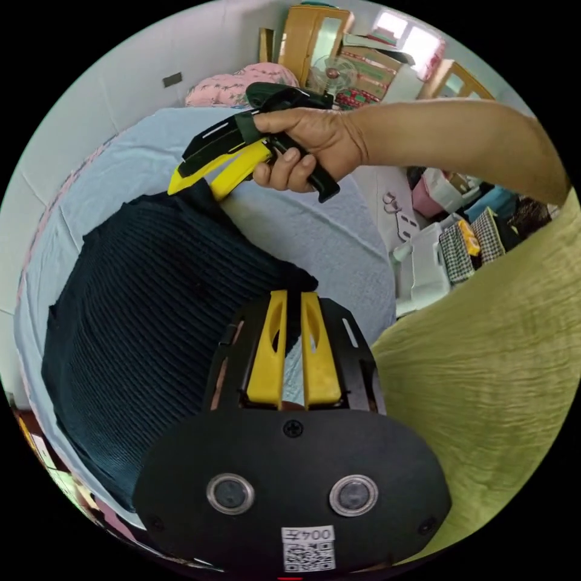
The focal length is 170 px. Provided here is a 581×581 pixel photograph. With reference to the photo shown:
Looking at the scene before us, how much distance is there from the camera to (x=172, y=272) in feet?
0.519

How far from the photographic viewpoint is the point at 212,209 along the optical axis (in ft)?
0.608

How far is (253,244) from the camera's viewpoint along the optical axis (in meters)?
0.206

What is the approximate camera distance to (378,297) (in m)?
0.213

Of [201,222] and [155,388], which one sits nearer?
[155,388]

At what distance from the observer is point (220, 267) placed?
175mm

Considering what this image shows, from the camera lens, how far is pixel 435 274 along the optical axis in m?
0.693

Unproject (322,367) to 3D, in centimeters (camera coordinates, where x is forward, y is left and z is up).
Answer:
(7.3, -1.4, -3.2)

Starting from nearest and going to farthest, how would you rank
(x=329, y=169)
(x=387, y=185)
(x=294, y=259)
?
(x=329, y=169), (x=294, y=259), (x=387, y=185)

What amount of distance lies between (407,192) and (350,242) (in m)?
2.146

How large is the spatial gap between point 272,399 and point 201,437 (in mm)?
31

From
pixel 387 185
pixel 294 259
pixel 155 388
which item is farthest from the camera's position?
pixel 387 185

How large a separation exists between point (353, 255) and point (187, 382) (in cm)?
24.5

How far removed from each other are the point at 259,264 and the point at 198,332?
0.318 feet

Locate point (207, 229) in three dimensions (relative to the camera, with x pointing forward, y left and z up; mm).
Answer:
(180, 100, 79)

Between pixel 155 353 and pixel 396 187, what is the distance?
90.45 inches

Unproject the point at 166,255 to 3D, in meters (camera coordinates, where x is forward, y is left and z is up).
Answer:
(0.161, 0.144, 0.047)

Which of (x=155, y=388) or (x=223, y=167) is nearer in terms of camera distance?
(x=155, y=388)

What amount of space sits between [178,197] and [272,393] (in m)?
0.261

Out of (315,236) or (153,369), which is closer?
(153,369)

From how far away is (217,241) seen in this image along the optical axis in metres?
0.179

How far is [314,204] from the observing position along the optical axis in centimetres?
23.5

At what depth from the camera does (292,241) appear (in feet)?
0.702
